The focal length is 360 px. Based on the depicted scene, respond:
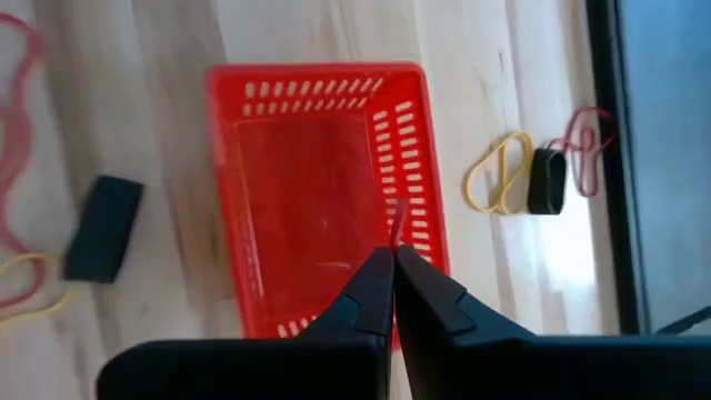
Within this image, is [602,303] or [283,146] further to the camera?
[602,303]

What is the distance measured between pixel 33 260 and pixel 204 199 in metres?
0.085

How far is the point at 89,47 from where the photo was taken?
0.186 meters

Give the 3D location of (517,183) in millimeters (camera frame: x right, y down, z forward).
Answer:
(127, -15, 298)

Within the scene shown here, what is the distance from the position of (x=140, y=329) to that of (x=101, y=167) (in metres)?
0.090

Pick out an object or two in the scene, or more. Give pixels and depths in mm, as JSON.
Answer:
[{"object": "red basket", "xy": [322, 191], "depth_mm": 233}]

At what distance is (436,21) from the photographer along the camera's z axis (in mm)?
267

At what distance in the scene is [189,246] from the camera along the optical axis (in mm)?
205

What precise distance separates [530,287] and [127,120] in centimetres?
31.4

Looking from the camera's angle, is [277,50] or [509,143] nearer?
[277,50]

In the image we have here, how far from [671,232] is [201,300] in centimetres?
44.3

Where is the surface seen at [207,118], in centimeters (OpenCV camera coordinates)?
(-9.0, -4.9, 20.8)

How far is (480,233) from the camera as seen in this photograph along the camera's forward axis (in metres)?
0.285

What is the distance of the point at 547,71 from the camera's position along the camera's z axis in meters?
0.310

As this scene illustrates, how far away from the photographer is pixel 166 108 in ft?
0.657

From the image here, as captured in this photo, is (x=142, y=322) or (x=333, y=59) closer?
(x=142, y=322)

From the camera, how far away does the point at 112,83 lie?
190mm

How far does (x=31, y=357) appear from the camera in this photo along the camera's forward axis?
17.9 cm
